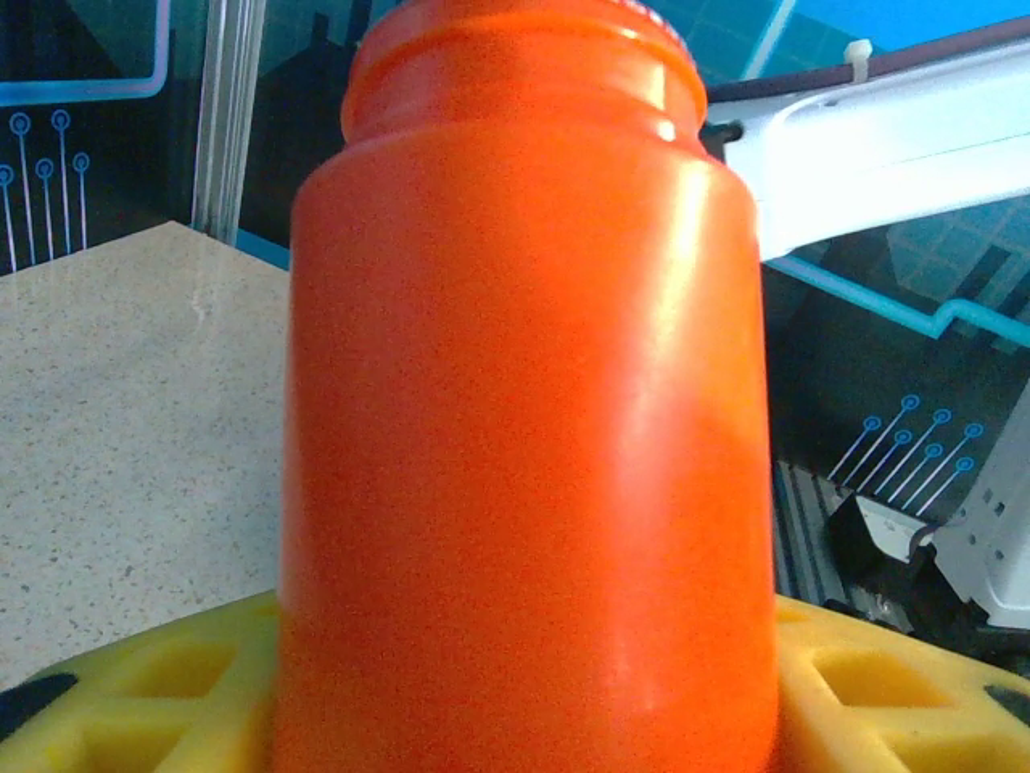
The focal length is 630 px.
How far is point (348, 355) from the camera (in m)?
0.05
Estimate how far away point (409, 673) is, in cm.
4.9
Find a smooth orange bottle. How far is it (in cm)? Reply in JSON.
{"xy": [522, 403], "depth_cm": 4.9}
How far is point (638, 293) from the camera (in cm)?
5.1
